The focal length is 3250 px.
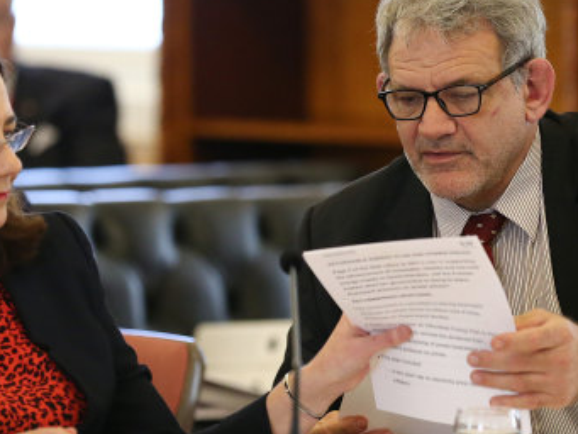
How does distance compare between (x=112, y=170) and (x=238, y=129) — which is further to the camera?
(x=238, y=129)

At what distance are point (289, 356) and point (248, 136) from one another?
7116 millimetres

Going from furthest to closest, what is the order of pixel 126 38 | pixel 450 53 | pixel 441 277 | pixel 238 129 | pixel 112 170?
1. pixel 126 38
2. pixel 238 129
3. pixel 112 170
4. pixel 450 53
5. pixel 441 277

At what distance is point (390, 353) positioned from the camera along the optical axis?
4.33 m

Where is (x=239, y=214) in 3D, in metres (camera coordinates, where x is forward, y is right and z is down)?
(8.78, -0.13, -0.01)

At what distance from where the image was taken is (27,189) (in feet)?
29.0

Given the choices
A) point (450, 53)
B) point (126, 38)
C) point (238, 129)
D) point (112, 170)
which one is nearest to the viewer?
point (450, 53)

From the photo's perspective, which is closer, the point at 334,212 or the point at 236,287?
the point at 334,212

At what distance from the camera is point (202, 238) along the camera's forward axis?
28.4 feet

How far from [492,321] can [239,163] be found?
8456 millimetres

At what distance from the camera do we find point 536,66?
5.19m

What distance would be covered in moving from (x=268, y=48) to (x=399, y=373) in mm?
8377

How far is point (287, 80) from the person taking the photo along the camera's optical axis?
1276cm

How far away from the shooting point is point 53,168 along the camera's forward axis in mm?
11803

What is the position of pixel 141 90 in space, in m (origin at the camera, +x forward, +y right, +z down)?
(15.42, -0.70, -0.60)

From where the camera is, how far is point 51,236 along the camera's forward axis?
5413mm

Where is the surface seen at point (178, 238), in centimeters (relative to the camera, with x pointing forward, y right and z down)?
(870, -30, 6)

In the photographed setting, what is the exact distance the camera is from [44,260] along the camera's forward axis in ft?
17.5

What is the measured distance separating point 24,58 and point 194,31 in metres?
3.47

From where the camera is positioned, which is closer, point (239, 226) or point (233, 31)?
point (239, 226)

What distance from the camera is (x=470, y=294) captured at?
3.99 metres

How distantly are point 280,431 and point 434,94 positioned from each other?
0.60 meters

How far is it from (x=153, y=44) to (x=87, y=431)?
414 inches
